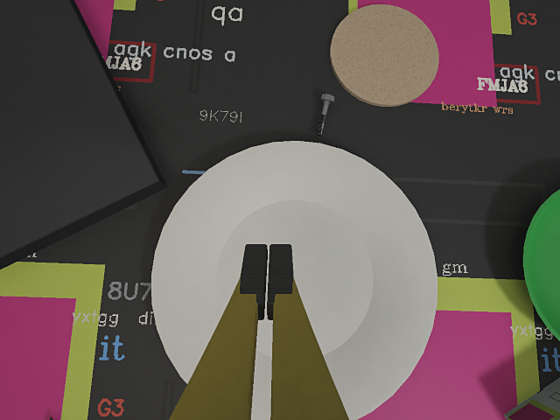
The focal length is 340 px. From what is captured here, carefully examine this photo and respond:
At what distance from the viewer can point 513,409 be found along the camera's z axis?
264mm

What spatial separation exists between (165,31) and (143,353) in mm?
269

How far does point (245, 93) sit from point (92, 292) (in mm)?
203

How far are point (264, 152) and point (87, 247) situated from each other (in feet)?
0.518

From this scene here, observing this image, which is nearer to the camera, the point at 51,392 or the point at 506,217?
the point at 51,392

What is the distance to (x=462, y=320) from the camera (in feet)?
0.898

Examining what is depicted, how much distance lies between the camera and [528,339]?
0.274m

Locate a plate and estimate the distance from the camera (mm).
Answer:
[336, 265], 272 mm

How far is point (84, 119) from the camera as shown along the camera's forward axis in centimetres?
26.1

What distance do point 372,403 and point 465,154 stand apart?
0.707ft

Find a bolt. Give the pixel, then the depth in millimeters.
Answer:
(325,103), 289 millimeters

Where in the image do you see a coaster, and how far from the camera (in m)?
[384, 55], 0.303 m

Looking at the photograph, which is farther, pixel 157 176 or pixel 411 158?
pixel 411 158

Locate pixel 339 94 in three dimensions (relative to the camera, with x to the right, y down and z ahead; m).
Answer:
(0.052, -0.101, 0.300)

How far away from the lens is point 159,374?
258mm

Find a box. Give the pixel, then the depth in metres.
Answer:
(61, 131), 0.259 metres

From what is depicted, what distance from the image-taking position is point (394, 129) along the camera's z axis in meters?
0.297

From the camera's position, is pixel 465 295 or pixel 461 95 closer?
pixel 465 295

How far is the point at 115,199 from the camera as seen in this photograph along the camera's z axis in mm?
253

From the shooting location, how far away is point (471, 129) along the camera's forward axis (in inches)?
11.83

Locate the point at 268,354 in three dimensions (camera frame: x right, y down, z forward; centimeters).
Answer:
(-0.9, 10.9, 25.9)
